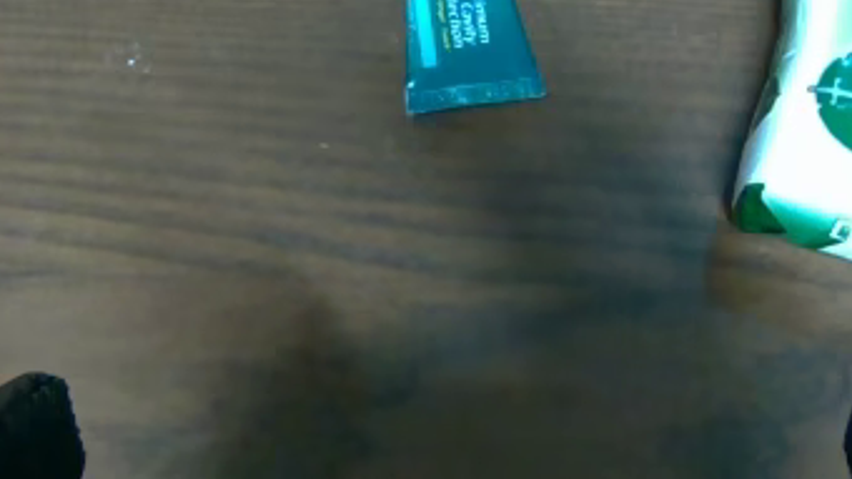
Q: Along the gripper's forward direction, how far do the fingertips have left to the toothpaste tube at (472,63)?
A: 4.6 inches more.
